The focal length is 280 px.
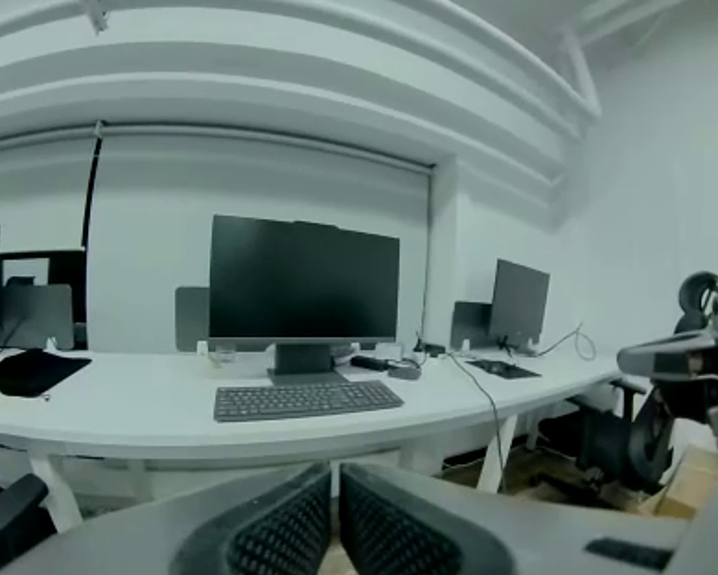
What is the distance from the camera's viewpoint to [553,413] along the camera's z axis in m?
1.68

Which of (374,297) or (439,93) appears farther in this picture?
(439,93)

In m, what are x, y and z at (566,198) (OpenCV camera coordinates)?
(1.504, -0.681, 1.789)

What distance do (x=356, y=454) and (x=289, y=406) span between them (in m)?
1.05

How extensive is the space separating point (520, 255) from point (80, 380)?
220.0cm

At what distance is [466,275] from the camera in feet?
4.95

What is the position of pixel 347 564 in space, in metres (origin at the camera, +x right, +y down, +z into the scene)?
(-0.023, 1.039, 0.749)

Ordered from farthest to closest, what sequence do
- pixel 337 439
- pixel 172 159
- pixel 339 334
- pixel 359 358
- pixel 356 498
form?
pixel 172 159
pixel 359 358
pixel 339 334
pixel 337 439
pixel 356 498

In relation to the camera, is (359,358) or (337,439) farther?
(359,358)

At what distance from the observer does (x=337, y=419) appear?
0.53 meters

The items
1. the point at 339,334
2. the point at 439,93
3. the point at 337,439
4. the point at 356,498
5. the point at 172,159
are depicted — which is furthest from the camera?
the point at 439,93

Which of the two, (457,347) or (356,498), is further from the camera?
(457,347)

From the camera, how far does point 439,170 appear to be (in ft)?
5.22

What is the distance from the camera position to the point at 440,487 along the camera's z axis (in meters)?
0.08

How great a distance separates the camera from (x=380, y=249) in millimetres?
843

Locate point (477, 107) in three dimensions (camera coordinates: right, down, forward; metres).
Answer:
(0.666, -1.010, 1.400)

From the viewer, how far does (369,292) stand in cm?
81.8

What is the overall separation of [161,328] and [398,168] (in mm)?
1492

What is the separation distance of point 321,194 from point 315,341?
35.32 inches

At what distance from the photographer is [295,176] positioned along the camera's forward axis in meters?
1.33

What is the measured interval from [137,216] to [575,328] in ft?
8.59

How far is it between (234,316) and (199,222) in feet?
2.48

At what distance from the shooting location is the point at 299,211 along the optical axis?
1337 millimetres
